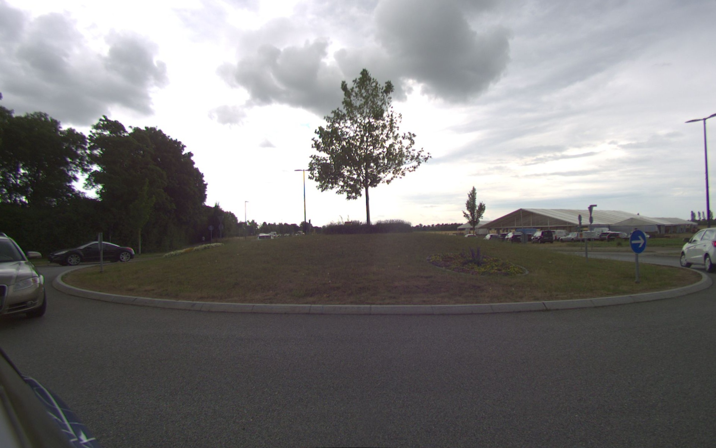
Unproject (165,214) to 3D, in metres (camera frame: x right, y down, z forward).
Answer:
(-23.21, -0.94, 46.29)

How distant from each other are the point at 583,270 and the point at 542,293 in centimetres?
392

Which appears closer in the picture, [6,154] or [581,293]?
[581,293]

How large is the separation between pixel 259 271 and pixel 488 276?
18.5 feet

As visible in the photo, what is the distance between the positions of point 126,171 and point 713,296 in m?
42.4

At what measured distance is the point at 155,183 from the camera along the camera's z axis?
117ft

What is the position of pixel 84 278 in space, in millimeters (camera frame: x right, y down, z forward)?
(-8161, 1658, 11350)

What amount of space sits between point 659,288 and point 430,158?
970cm

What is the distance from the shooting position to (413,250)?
11.8 meters

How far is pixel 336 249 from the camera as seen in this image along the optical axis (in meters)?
12.0

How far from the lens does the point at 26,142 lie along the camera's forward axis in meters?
33.2

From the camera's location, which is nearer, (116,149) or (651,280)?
(651,280)

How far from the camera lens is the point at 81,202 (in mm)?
33928

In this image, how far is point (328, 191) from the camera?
58.5 feet

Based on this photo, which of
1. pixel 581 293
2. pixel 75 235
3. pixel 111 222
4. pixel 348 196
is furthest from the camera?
pixel 111 222

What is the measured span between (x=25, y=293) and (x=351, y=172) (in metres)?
12.6

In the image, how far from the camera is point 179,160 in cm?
4634

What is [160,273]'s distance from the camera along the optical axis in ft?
35.2

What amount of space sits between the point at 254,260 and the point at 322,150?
9220 millimetres

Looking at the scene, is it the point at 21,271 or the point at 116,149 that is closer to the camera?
the point at 21,271

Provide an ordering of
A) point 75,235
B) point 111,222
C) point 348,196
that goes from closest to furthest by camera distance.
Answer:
point 348,196 → point 75,235 → point 111,222

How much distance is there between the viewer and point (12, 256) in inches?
274

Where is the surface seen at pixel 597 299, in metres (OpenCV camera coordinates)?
(4.60, 1.40, 6.98)
